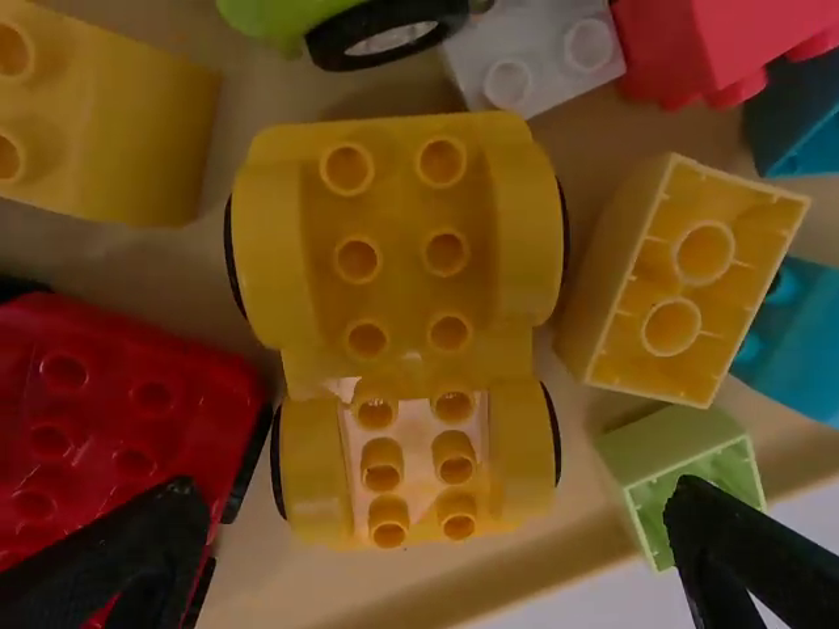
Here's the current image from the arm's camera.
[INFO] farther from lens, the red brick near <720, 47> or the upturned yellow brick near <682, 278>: the upturned yellow brick
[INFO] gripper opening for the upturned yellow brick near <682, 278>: 1.4 inches
